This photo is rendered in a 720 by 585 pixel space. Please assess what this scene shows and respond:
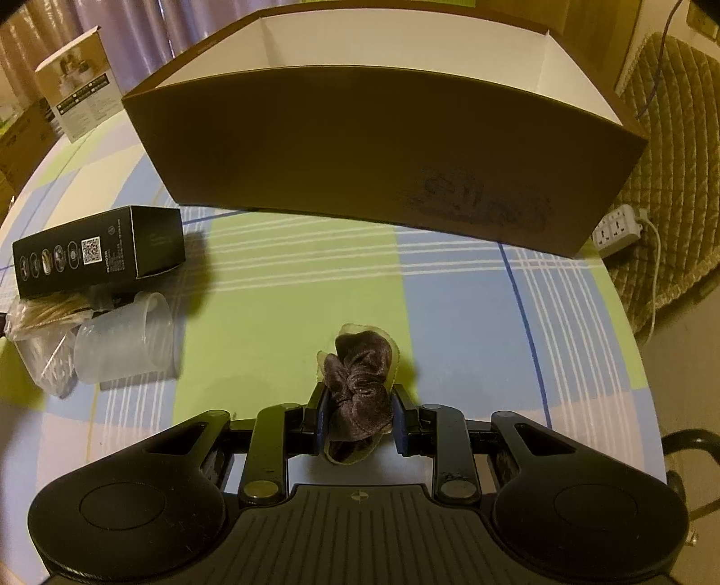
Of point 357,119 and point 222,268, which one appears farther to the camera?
point 222,268

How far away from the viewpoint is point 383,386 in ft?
0.419

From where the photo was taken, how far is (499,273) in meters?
0.216

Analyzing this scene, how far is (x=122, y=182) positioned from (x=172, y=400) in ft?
0.947

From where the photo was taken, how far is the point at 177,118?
176 mm

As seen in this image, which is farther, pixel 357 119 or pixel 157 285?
pixel 157 285

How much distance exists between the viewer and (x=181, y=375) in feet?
0.633

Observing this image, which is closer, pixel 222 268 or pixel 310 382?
pixel 310 382

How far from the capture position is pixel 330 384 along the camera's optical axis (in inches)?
5.06

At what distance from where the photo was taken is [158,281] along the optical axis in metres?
0.231

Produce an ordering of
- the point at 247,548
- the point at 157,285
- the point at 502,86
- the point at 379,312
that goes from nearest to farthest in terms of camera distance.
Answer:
the point at 247,548 → the point at 502,86 → the point at 379,312 → the point at 157,285

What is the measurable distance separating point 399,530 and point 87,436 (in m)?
0.240

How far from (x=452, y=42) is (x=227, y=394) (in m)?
0.407

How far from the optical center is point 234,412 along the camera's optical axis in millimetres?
180

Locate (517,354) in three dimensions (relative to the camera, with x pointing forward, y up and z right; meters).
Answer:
(0.187, -0.026, 0.096)

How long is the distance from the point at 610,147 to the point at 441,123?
3.85 inches

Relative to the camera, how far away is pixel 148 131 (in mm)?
188

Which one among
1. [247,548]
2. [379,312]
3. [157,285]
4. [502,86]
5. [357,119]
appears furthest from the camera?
[157,285]

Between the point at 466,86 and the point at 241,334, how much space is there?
19.2cm

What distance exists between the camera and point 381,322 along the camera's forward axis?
203 mm

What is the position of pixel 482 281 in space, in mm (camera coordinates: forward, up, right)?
(214, 20, 82)

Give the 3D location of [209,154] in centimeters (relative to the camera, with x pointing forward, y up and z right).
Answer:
(20.5, 11.3, -10.7)

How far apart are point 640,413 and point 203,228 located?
35.8 cm
